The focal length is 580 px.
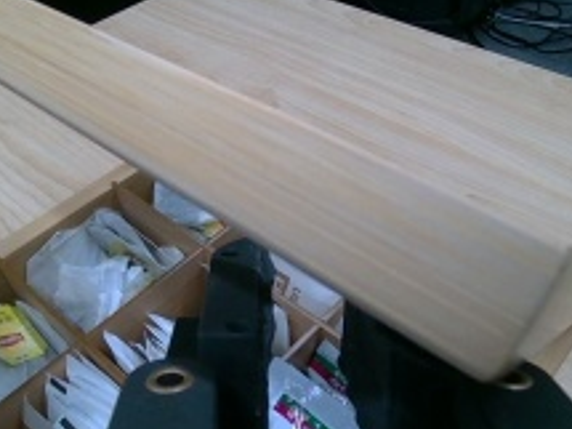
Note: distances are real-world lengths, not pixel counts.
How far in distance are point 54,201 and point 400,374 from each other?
1.228 ft

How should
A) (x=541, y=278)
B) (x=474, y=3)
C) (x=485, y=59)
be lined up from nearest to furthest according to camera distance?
(x=541, y=278)
(x=485, y=59)
(x=474, y=3)

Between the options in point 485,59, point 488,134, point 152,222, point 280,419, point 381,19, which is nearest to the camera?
point 280,419

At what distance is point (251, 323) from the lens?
0.078 metres

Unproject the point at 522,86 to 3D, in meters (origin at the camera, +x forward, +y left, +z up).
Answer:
(0.483, -0.191, 0.103)

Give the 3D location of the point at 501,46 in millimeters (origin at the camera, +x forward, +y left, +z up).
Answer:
(1832, -658, 512)

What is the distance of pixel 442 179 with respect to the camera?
40.5cm

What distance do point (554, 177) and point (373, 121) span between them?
0.135 meters

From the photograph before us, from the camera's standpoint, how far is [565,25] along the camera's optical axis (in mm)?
1917

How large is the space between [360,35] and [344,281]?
0.519 metres

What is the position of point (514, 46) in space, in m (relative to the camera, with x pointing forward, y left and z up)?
(1.830, -0.698, 0.511)

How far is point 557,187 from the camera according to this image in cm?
39.6

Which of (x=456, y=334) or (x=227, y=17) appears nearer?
(x=456, y=334)

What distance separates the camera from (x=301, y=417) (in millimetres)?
202

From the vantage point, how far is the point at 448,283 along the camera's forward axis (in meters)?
0.065

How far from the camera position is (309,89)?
0.492m

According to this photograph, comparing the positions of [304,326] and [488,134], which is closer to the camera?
[304,326]

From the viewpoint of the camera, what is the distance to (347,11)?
589mm

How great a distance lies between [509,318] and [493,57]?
0.504 meters

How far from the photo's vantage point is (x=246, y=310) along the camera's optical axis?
3.23 inches

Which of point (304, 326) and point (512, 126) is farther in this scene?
point (512, 126)

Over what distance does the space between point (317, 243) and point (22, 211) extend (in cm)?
37.5

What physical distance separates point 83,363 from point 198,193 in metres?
0.170
